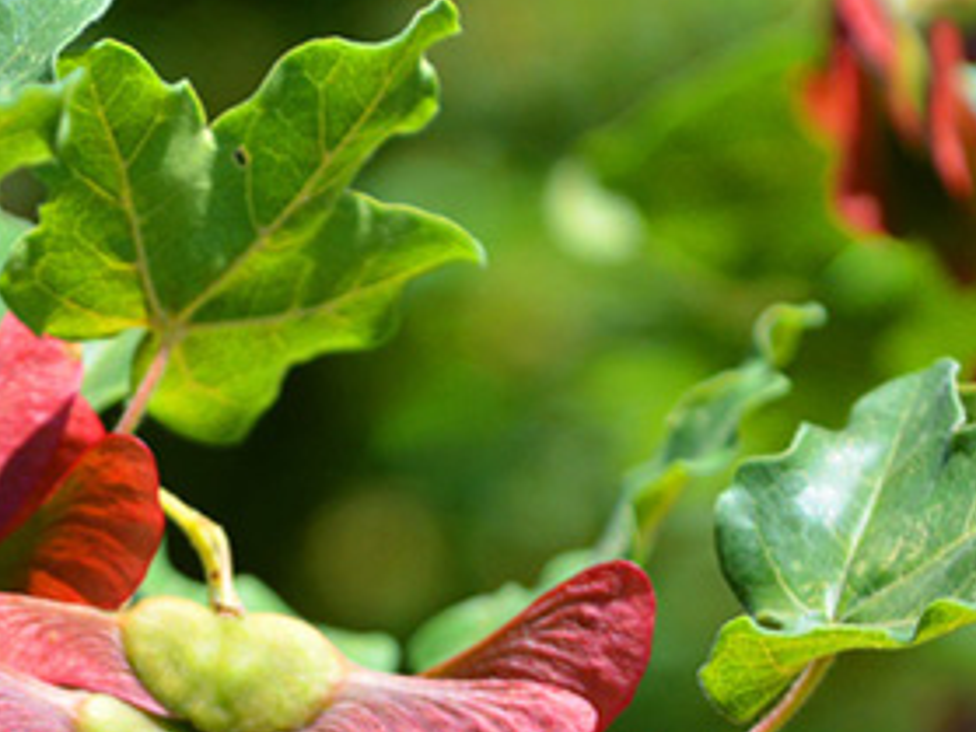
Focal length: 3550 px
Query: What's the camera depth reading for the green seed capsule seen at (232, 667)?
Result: 8.3 inches
